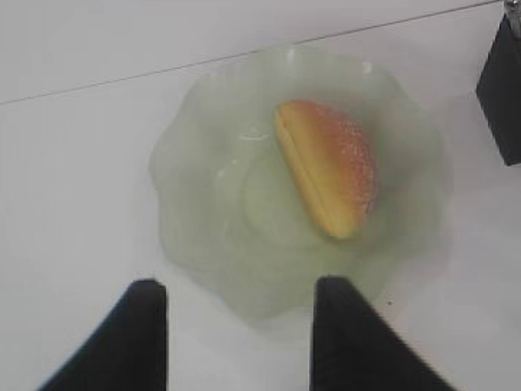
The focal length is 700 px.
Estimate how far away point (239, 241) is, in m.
0.552
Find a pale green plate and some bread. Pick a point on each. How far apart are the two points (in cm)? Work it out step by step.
Pale green plate: at (239, 228), depth: about 56.0 cm
Bread: at (325, 146), depth: about 52.0 cm
Gap across the image: about 9.1 cm
Depth gap = 56.0 - 52.0 = 4.0 cm
Distance = sqrt(gap across the image^2 + depth gap^2) = sqrt(9.1^2 + 4.0^2) = 9.9 cm
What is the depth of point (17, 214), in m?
0.606
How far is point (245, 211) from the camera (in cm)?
56.9
